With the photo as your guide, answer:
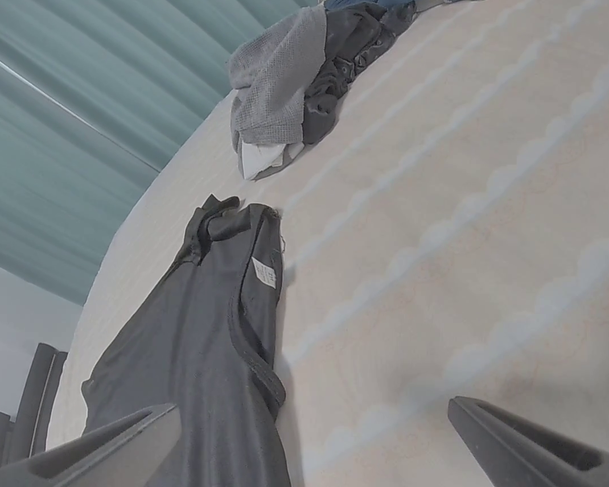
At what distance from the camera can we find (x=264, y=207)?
0.310 meters

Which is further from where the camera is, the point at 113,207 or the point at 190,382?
the point at 113,207

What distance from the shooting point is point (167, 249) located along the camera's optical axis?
0.562 metres

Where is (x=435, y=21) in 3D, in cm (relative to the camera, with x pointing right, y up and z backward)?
(17.3, 29.8, -32.0)

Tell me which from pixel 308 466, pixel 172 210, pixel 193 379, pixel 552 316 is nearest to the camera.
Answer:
pixel 552 316

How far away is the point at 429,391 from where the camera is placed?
13.2 cm

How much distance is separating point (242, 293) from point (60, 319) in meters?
2.744

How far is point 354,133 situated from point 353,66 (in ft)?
0.488

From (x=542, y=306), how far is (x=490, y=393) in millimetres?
48

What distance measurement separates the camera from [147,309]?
0.459 m

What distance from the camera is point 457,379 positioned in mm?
127

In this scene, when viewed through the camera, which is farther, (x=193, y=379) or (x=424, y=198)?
(x=193, y=379)

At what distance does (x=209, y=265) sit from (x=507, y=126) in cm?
34.8

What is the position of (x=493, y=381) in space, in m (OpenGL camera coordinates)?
(0.088, -0.063, -0.114)

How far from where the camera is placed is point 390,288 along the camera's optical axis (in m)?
0.182

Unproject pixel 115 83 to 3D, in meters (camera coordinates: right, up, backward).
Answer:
(-0.981, 0.841, -1.274)

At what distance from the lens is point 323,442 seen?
0.154 m

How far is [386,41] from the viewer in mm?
357

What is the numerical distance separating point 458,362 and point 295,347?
118mm

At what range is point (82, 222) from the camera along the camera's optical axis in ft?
5.758

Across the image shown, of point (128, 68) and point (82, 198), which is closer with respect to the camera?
point (128, 68)

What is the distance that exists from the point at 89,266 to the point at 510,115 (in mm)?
2614

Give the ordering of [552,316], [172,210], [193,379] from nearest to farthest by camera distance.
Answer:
[552,316] → [193,379] → [172,210]
